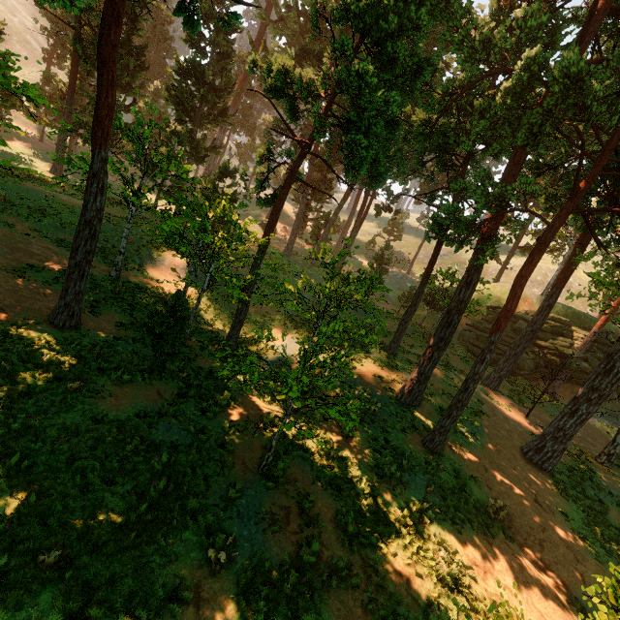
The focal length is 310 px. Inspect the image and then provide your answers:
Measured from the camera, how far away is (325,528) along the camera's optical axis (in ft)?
29.2

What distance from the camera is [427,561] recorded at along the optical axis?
29.8 feet

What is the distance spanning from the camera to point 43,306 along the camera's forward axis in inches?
534

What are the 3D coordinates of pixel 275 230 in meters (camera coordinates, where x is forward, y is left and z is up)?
(47.22, 5.24, 12.17)

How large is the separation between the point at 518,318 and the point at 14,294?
38.9 metres

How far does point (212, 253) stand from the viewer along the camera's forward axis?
15.5 meters

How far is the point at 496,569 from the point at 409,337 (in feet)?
61.1

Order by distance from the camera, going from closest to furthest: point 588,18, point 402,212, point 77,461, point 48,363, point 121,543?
point 121,543, point 77,461, point 48,363, point 588,18, point 402,212

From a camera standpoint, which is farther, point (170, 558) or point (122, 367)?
point (122, 367)

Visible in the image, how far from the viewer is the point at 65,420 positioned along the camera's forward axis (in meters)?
9.05

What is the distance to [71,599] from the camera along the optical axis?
573cm

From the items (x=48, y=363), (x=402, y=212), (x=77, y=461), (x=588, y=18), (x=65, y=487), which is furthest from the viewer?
(x=402, y=212)

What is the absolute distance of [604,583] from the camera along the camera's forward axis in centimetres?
544

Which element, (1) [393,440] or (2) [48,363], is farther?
(1) [393,440]

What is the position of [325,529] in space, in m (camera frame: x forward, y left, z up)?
(8.88, -0.46, -6.29)

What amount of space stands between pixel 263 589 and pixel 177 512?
2721 mm

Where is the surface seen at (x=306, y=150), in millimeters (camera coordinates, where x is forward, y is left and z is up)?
(15016, 164, 7719)

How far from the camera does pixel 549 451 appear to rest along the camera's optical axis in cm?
1557

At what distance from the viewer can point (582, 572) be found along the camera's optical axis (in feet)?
35.5

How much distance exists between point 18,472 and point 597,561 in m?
18.8

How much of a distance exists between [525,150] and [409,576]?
50.8ft

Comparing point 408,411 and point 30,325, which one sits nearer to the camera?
point 30,325

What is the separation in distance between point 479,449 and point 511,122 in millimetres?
15874
